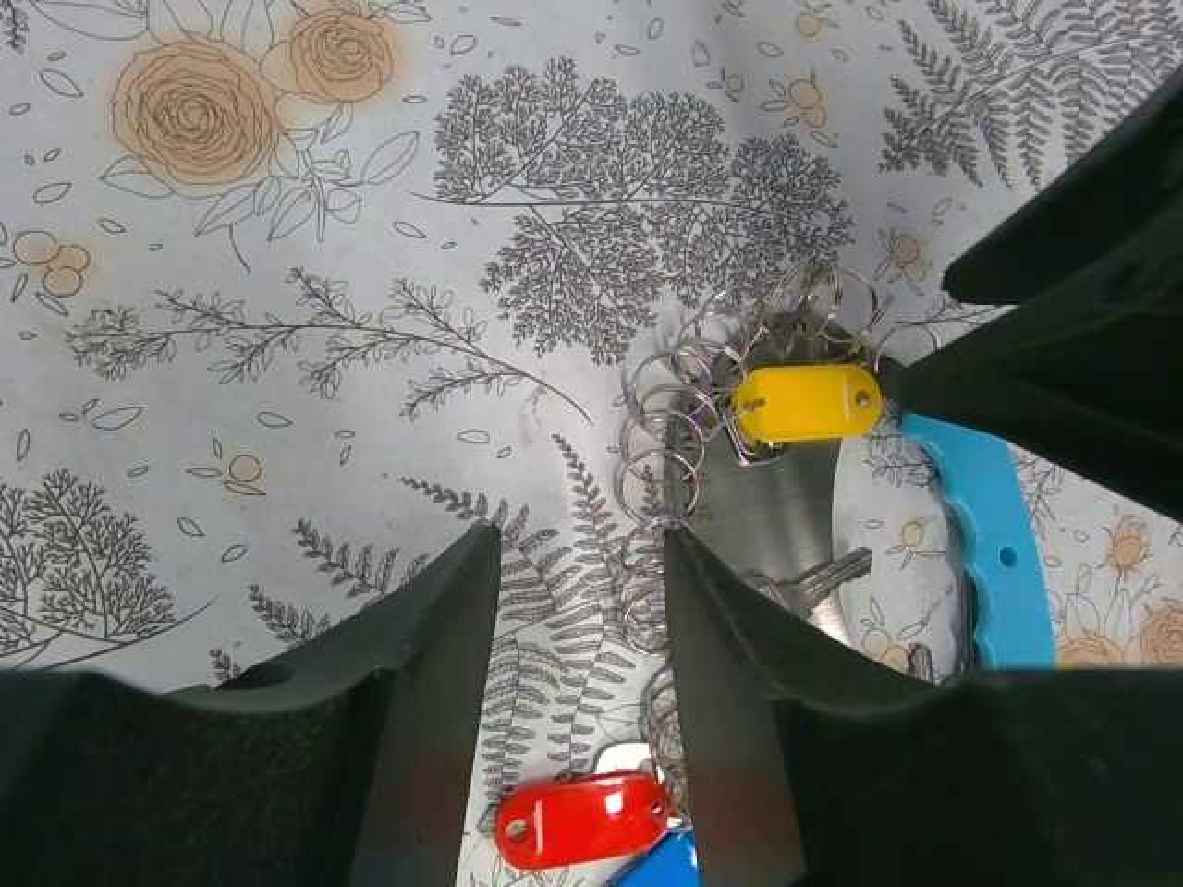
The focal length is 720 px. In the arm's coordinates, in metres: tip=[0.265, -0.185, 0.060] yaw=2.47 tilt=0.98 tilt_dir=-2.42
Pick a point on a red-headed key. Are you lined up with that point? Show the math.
Red-headed key: at (588, 823)
Where the gripper would land, going straight down: (532, 535)
Error right in the image ≈ 0.015 m
Error up in the image ≈ -0.077 m
Image right, in the arm's axes = (cos(yaw), sin(yaw)) = (cos(2.47), sin(2.47)) = (-0.783, 0.622)
Image up, in the arm's axes = (-sin(yaw), cos(yaw)) = (-0.622, -0.783)
Move = error right × image right + error up × image up = 0.015 × (-0.783, 0.622) + (-0.077) × (-0.622, -0.783) = (0.036, 0.070) m
Target = tip + move = (0.265, -0.185) + (0.036, 0.070) = (0.301, -0.115) m
Distance to move = √(0.036² + 0.070²) = 0.079 m
Lined up (within 0.02 m)? 0.079 ≥ 0.02, so no
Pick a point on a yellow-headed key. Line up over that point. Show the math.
Yellow-headed key: at (806, 401)
Where the gripper would land, going straight down: (532, 535)
Error right in the image ≈ 0.079 m
Error up in the image ≈ 0.039 m
Image right, in the arm's axes = (cos(yaw), sin(yaw)) = (cos(2.47), sin(2.47)) = (-0.783, 0.622)
Image up, in the arm's axes = (-sin(yaw), cos(yaw)) = (-0.622, -0.783)
Move = error right × image right + error up × image up = 0.079 × (-0.783, 0.622) + 0.039 × (-0.622, -0.783) = (-0.086, 0.019) m
Target = tip + move = (0.265, -0.185) + (-0.086, 0.019) = (0.179, -0.166) m
Distance to move = √((-0.086)² + 0.019²) = 0.088 m
Lined up to begin with (within 0.02 m)? 0.088 ≥ 0.02, so no
